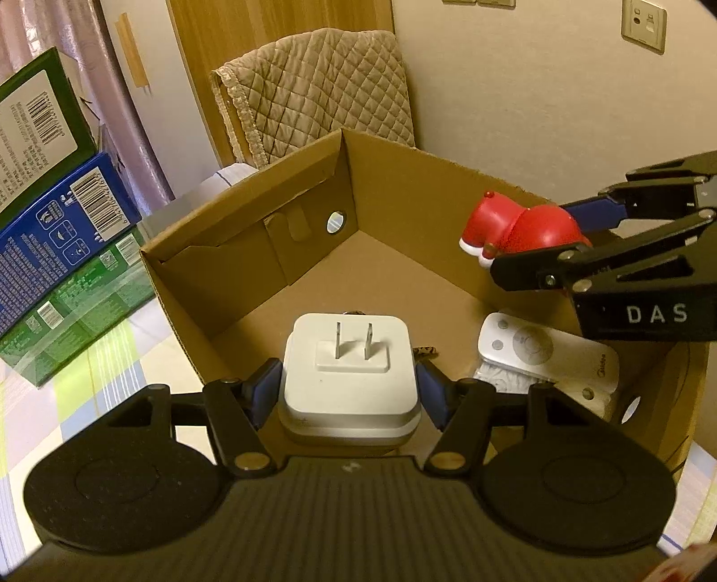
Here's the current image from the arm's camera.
> What are the camera-frame x, y, z coordinates of the white plug adapter, in cm? The axes are x right, y down, z forward.
[0.0, 4.1, 12.6]
